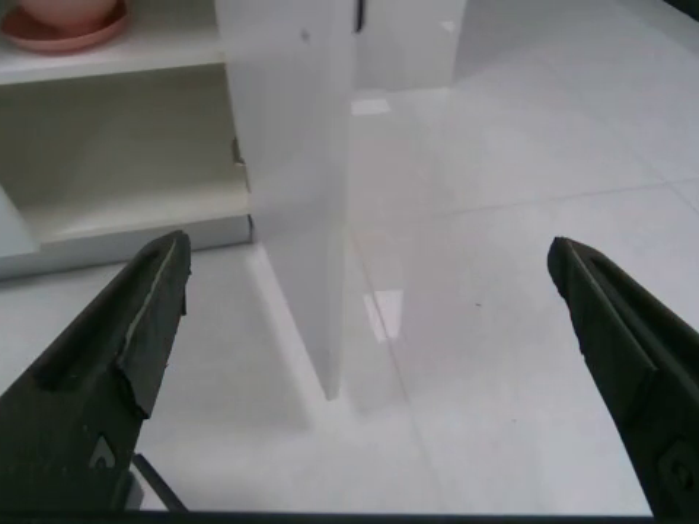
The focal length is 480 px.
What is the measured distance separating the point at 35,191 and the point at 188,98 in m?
0.363

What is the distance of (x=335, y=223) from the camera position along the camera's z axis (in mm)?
387

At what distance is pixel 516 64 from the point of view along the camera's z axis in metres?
1.351

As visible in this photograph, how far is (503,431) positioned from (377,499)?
8.35 inches

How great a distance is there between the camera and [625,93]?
4.141 feet

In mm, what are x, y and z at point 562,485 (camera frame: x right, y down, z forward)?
(297, 312, 664)

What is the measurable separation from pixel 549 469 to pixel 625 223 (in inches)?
21.74

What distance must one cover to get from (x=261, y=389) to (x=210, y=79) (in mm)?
718

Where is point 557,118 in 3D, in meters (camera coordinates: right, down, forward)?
(0.517, -0.357, 1.191)

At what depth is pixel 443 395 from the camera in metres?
0.743

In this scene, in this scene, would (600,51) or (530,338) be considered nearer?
(530,338)

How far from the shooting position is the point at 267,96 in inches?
18.70

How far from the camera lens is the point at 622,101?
1243mm

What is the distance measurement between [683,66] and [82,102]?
1571 mm

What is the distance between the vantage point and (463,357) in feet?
2.566

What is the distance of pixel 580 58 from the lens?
1.371 meters

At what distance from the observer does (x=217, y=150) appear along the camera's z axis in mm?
919

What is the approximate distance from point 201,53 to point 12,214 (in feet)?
1.307

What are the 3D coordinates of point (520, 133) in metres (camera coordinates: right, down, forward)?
(0.412, -0.310, 1.152)

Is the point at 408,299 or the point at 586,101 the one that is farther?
the point at 586,101

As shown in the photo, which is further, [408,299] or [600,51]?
[600,51]
